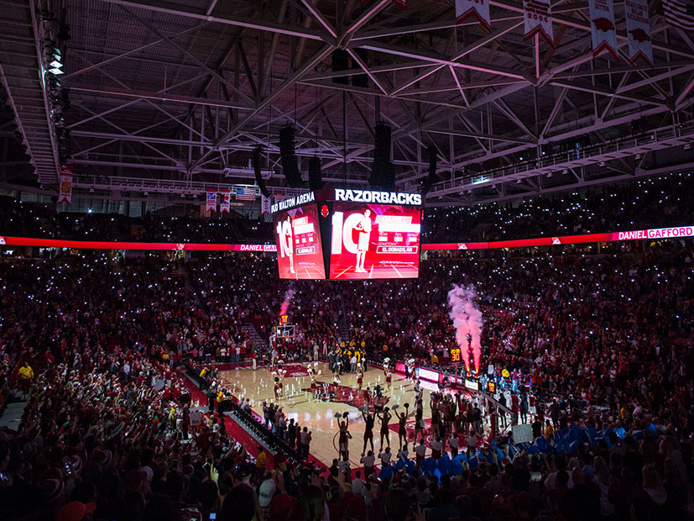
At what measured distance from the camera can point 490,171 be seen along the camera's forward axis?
2404 cm

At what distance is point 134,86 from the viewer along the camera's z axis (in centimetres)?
1826

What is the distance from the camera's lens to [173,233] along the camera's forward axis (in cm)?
3626

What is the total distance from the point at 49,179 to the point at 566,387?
74.7 ft

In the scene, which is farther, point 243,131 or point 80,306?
point 80,306

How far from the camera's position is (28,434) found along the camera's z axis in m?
8.33

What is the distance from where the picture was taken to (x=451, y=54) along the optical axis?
40.9ft

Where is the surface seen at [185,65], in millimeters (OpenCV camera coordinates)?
(-5452, -6596, 16120)

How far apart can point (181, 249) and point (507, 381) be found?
84.7ft

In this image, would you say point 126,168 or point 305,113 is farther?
point 126,168

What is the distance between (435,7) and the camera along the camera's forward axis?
43.7 feet

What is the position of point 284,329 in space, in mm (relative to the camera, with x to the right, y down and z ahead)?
(-3781, 4149, 28684)

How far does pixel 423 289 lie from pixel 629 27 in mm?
25391

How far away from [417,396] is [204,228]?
26616mm

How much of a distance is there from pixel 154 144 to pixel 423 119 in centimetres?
1532

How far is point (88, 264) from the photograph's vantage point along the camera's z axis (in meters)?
32.3

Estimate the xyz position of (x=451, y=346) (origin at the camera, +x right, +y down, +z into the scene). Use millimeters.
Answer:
(5413, 4482, 25106)

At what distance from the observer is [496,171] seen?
25150 mm

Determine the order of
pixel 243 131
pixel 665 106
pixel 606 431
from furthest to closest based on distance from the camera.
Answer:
pixel 243 131 → pixel 665 106 → pixel 606 431

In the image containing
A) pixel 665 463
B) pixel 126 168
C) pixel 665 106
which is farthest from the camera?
pixel 126 168

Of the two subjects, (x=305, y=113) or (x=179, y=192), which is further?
(x=179, y=192)

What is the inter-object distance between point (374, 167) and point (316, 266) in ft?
16.1

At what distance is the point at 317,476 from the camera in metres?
7.83
